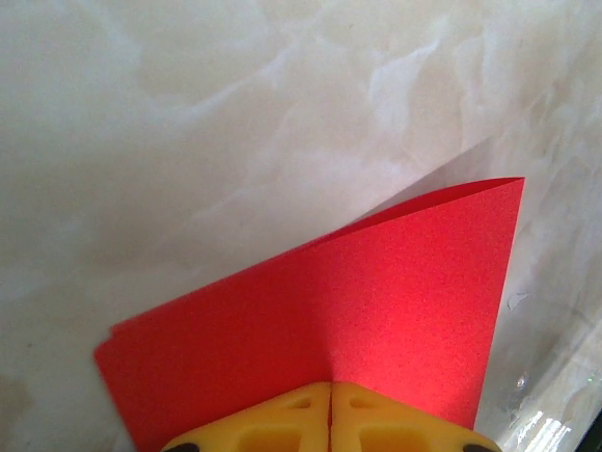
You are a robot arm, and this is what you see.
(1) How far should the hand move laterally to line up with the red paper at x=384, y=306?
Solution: Right 1.3 centimetres
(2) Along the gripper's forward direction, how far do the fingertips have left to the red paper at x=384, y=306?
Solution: 1.1 centimetres
